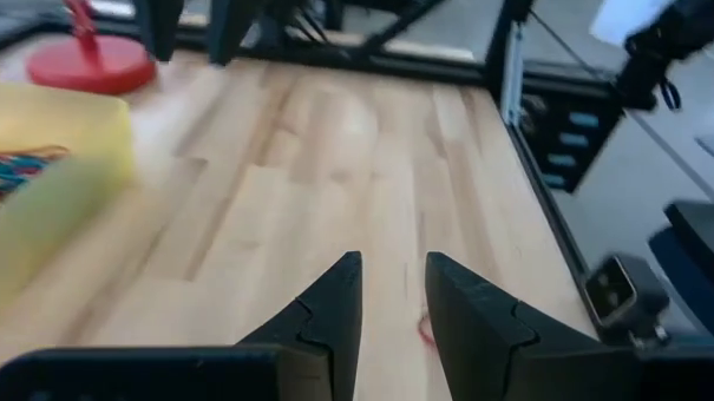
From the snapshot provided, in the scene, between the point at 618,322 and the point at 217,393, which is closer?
the point at 217,393

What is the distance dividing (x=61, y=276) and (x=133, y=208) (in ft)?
0.266

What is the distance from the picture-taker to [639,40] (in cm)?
59.4

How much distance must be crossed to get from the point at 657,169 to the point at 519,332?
8.521ft

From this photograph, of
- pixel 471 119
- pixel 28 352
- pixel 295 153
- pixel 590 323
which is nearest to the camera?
pixel 28 352

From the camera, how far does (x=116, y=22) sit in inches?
25.45

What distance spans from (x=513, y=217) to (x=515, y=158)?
117 millimetres

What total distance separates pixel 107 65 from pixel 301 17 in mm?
311

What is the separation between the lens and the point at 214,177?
0.390 m

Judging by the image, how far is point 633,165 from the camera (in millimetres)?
2063

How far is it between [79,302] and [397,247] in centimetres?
24.8

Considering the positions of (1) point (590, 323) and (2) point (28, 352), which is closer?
(2) point (28, 352)

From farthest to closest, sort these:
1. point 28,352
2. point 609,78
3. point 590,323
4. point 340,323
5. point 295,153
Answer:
point 609,78
point 295,153
point 590,323
point 28,352
point 340,323

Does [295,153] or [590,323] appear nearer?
[590,323]

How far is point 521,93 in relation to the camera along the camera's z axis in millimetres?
623

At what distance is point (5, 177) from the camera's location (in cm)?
31.9

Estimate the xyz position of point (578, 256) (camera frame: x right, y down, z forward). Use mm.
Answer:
(210, 53, 357)

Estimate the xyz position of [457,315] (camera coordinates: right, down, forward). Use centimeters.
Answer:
(2.1, 2.4, 8.0)

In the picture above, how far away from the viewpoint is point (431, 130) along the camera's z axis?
511mm

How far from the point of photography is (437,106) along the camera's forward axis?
56.4 cm

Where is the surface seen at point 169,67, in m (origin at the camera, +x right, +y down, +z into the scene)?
(-0.279, -0.197, 0.567)

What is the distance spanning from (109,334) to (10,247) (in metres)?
0.089

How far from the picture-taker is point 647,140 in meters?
2.317
